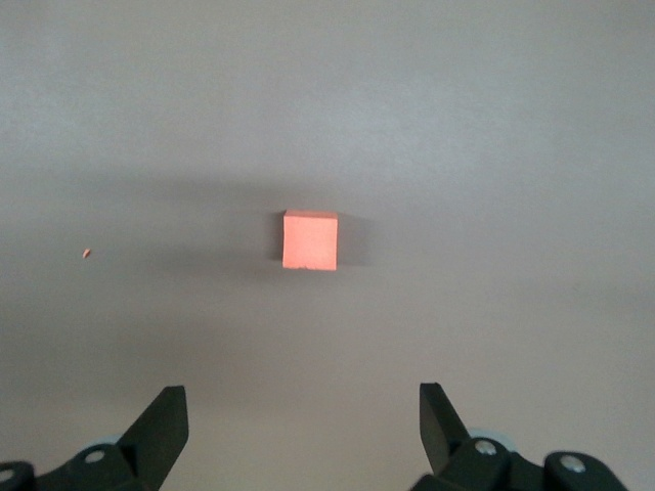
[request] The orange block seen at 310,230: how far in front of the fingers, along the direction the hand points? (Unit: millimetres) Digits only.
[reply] 303
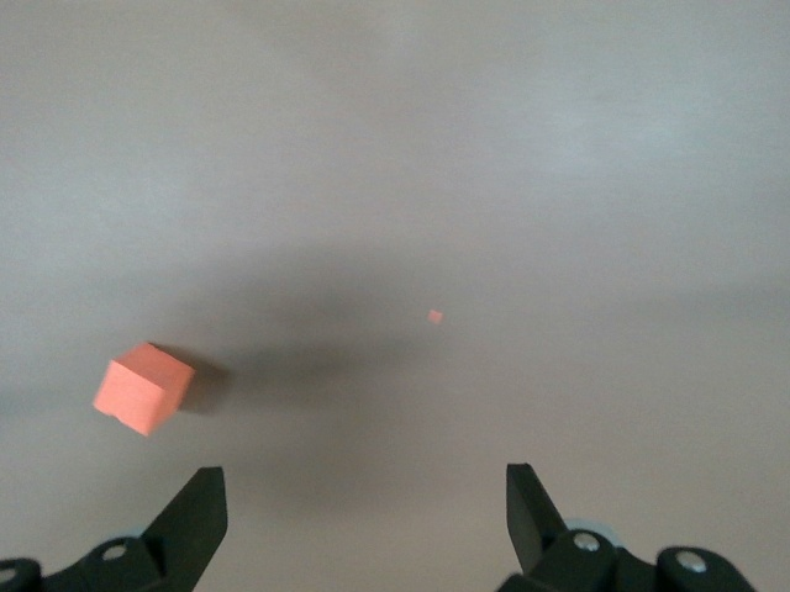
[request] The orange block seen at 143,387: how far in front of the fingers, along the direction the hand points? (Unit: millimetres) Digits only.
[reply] 307
